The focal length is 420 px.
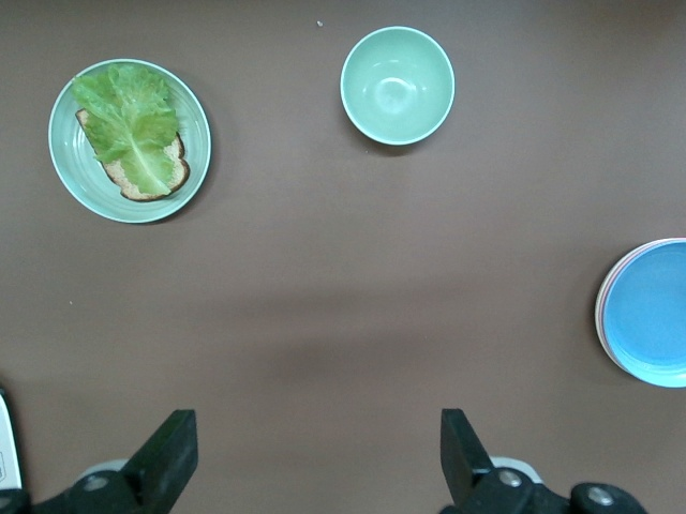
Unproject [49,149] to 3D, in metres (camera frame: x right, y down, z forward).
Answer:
(-0.390, -0.148, 0.541)

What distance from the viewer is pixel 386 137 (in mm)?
519

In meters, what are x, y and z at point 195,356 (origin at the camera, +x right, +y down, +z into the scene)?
(-0.209, 0.131, 0.574)

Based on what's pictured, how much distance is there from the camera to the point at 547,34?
535mm

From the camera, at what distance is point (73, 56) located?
0.53 m

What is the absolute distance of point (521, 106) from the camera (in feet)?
1.79

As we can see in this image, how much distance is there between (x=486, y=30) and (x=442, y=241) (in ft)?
0.91

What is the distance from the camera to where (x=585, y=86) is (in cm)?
54.3

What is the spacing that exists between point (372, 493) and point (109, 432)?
1.267 ft

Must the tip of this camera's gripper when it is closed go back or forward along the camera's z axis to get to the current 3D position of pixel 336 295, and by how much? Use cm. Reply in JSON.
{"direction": "forward", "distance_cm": 40.3}

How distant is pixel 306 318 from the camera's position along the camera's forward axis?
1.870ft

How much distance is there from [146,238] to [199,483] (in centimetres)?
35.9

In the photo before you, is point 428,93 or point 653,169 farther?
point 653,169

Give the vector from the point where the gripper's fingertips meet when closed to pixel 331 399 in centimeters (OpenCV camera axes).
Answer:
(-1.0, 13.2, 41.9)

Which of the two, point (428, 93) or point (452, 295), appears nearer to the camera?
point (428, 93)

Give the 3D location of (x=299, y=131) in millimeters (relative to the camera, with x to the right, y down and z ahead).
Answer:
(-61, -171, 544)

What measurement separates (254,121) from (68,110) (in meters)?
0.23

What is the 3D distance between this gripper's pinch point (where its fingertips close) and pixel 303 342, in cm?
41.5

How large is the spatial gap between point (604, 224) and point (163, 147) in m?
0.59

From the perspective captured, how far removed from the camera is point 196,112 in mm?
522

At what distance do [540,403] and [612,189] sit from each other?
315 mm

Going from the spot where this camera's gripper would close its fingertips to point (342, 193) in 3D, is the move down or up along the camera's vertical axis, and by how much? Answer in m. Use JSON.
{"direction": "up", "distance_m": 0.153}

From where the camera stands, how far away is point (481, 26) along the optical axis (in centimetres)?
53.3

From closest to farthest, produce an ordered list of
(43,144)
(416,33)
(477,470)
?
(477,470), (416,33), (43,144)

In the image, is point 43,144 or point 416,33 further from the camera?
point 43,144

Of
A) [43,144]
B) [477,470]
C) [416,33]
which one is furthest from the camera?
[43,144]

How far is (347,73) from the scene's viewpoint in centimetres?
49.6
